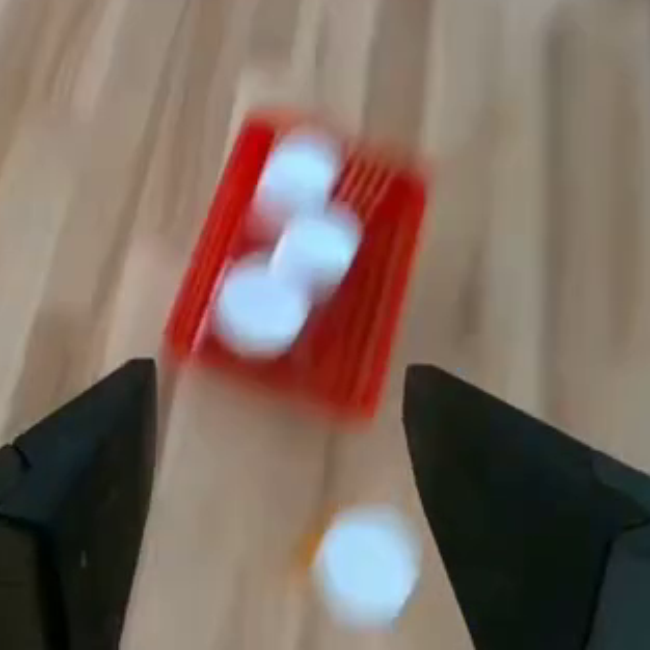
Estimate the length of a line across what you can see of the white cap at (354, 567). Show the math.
True span ≈ 4.8 cm
Opposite edges: (312, 567), (418, 567)
Span in the image = 418 − 312 = 106 px
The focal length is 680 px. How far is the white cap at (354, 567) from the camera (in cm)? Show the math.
Depth = focal length × true span / span in the image = 680 × 4.8 / 106 = 30.8 cm
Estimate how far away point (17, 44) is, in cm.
44.7
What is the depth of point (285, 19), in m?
0.485
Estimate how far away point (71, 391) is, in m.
0.375
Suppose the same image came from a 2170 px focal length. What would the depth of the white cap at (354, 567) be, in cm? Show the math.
Depth = focal length × true span / span in the image = 2170 × 4.8 / 106 = 98.3 cm
